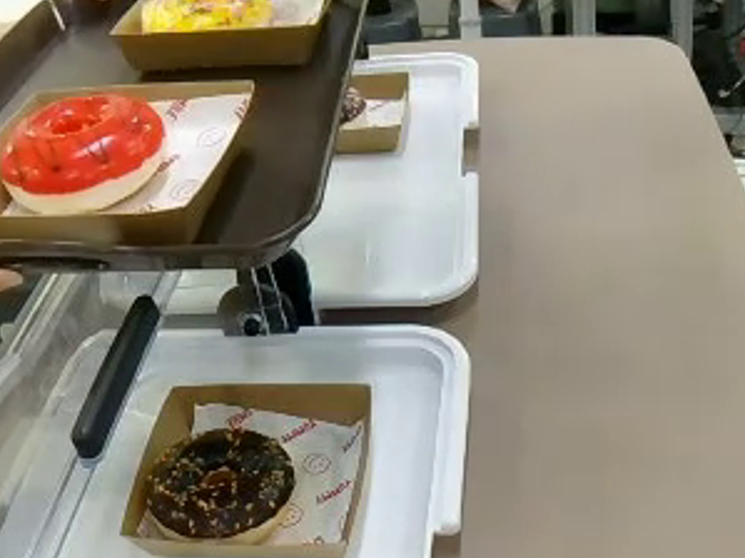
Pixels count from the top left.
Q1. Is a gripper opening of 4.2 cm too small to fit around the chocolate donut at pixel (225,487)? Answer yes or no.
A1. Yes

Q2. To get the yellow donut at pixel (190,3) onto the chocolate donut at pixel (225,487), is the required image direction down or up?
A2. Down

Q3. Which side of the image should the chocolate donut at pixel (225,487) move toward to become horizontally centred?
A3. Right

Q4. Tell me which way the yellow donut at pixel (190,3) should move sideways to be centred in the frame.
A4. Right

